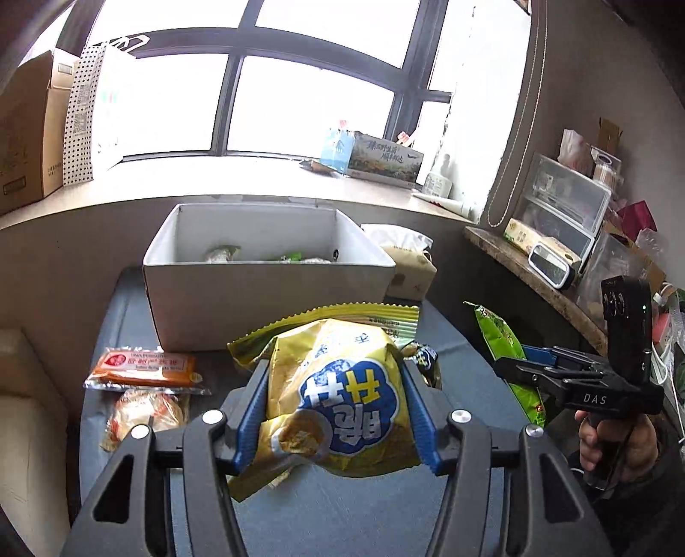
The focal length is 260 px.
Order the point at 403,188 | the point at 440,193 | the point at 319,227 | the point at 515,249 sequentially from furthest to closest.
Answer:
the point at 403,188
the point at 440,193
the point at 515,249
the point at 319,227

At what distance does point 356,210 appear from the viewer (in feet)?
1.756

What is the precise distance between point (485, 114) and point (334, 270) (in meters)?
0.819

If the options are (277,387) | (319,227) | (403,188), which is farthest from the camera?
(403,188)

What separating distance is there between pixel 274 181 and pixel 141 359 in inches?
18.03

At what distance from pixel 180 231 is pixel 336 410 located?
16.49 inches

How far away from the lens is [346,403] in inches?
3.26

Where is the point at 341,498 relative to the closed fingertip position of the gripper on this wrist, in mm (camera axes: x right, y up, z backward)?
(4, -151, -60)

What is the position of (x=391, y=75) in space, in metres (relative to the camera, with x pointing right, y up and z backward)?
(0.225, 0.941, -0.809)

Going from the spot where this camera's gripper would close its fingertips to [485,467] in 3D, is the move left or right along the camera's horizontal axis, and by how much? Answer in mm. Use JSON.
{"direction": "right", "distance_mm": 39}

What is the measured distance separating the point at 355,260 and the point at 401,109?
0.957 metres

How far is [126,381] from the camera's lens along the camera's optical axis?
0.199m

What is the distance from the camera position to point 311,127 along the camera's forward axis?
2.941ft

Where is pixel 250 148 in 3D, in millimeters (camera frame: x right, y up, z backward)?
(-338, 568, -857)

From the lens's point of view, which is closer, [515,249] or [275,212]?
[275,212]

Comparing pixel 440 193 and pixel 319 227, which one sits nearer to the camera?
pixel 319 227

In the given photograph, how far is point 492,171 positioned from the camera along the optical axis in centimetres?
65.1

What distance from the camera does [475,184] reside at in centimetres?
71.8

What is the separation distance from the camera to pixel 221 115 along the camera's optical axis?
70.1cm

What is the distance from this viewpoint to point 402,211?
23.13 inches

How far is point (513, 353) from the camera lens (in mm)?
199

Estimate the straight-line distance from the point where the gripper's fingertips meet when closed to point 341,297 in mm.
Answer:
193

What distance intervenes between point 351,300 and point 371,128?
1.012 metres

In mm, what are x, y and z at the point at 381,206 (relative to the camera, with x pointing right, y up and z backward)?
(97, 200, -557)

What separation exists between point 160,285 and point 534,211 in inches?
41.36

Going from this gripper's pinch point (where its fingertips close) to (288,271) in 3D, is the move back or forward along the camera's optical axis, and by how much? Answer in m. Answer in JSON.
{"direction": "forward", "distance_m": 0.141}

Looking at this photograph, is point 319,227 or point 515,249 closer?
point 319,227
